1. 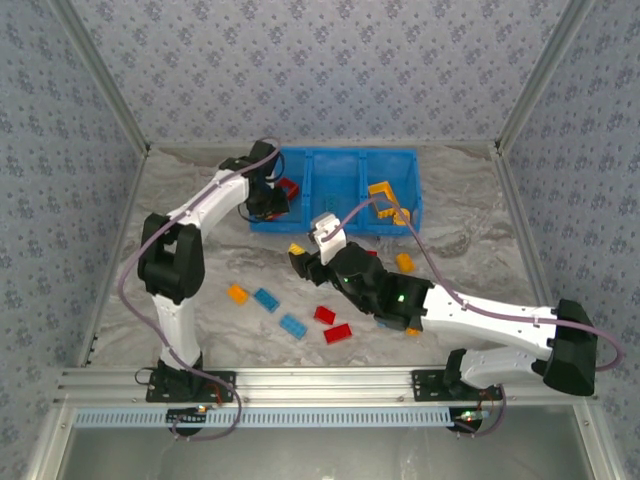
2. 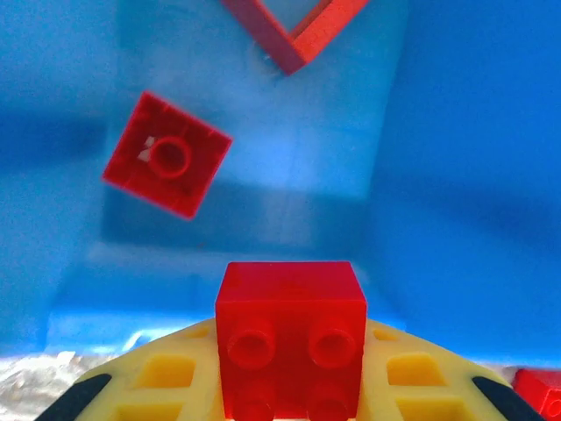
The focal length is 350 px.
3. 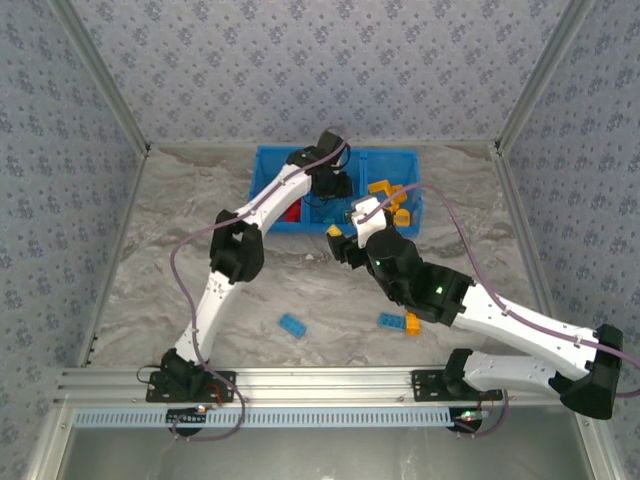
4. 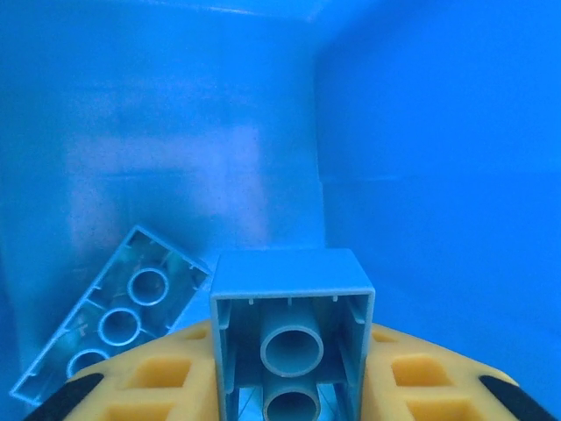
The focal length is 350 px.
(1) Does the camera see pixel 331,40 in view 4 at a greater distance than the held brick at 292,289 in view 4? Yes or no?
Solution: Yes
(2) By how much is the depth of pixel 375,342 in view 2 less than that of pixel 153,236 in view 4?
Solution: 4.0 centimetres
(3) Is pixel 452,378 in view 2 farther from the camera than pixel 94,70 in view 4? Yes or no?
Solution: No
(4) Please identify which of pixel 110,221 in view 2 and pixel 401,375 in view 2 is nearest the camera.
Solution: Pixel 401,375 in view 2
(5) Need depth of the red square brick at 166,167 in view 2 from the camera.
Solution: 11.7 centimetres
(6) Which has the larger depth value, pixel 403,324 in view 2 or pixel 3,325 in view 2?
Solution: Pixel 403,324 in view 2
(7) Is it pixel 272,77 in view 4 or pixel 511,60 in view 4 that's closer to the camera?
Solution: Pixel 511,60 in view 4
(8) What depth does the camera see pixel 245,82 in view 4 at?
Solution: 14.5 centimetres
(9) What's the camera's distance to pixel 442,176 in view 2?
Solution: 13.4 centimetres
